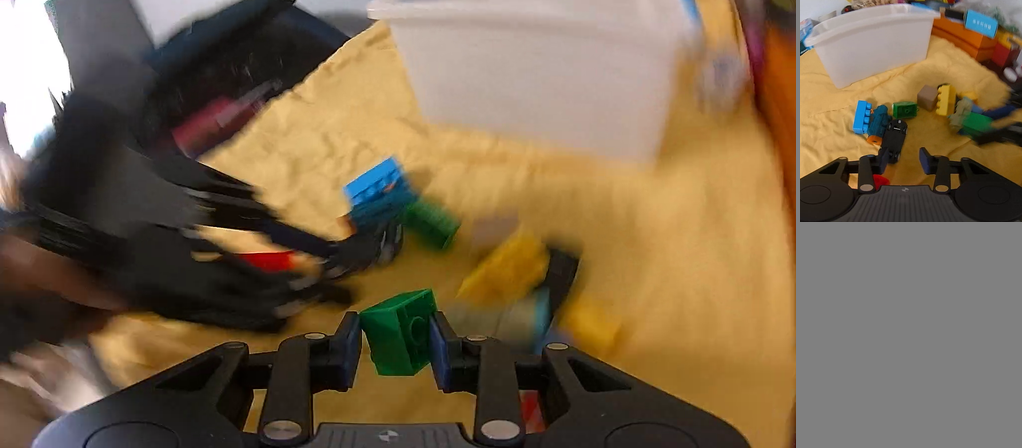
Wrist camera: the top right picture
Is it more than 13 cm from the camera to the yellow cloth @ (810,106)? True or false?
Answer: True
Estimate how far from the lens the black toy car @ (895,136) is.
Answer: 17.5 cm
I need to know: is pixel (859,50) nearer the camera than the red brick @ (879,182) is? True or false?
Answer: False
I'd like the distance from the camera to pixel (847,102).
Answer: 22.0 cm
